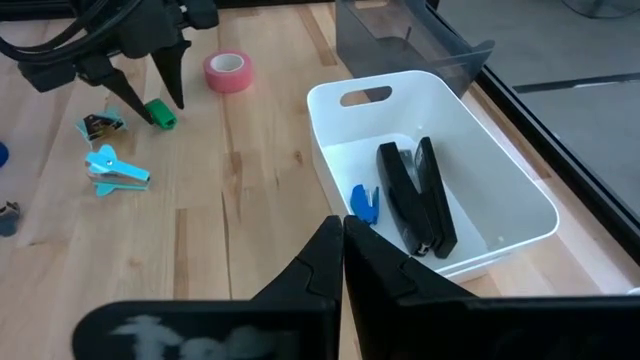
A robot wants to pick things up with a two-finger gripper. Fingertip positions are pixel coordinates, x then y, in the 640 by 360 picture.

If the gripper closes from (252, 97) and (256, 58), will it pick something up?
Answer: No

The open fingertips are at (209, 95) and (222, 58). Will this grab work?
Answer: Yes

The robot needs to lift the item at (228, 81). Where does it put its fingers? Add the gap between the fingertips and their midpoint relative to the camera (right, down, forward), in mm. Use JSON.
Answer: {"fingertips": [[198, 80], [259, 72]], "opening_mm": 81, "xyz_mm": [-118, -139, 432]}

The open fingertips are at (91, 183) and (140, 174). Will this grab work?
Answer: No

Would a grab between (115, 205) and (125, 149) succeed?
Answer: Yes

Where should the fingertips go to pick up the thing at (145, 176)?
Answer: [[117, 196], [123, 156]]

